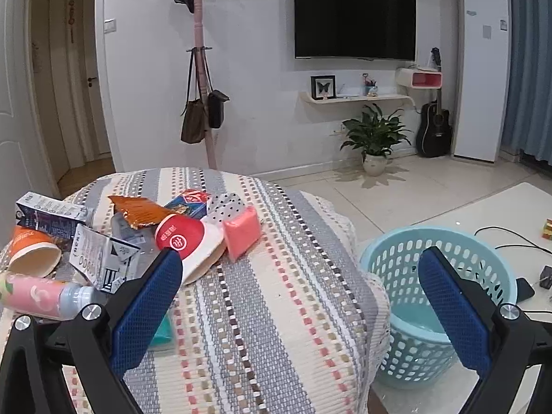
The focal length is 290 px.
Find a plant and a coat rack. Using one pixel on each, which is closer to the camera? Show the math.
Plant: at (375, 135), depth ≈ 201.7 cm
Coat rack: at (201, 69), depth ≈ 147.9 cm
Comparison: 147.9 < 201.7
Answer: coat rack
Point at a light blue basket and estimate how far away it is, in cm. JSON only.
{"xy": [411, 312], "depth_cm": 54.6}
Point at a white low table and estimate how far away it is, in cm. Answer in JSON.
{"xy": [516, 224], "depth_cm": 88.3}
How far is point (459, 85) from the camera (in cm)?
228.8
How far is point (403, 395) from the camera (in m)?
0.400
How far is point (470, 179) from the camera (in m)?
2.098
